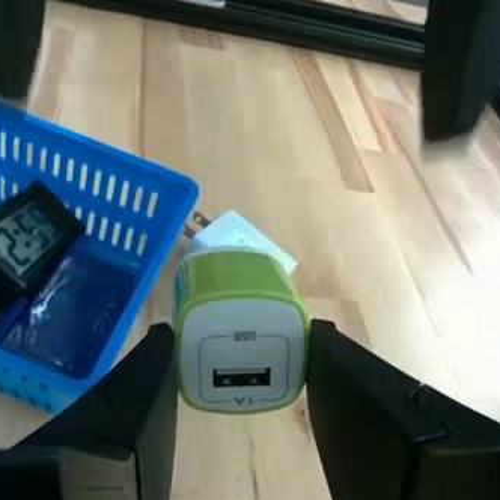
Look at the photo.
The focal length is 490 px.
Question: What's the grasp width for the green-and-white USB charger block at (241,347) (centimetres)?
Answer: I'd put it at 2.7cm.

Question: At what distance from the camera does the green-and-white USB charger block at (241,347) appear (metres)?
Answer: 0.102m or so.

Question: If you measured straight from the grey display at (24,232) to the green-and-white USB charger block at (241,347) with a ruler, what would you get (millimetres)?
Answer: 147mm

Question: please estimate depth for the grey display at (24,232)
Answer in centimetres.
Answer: It's 21.6cm away.

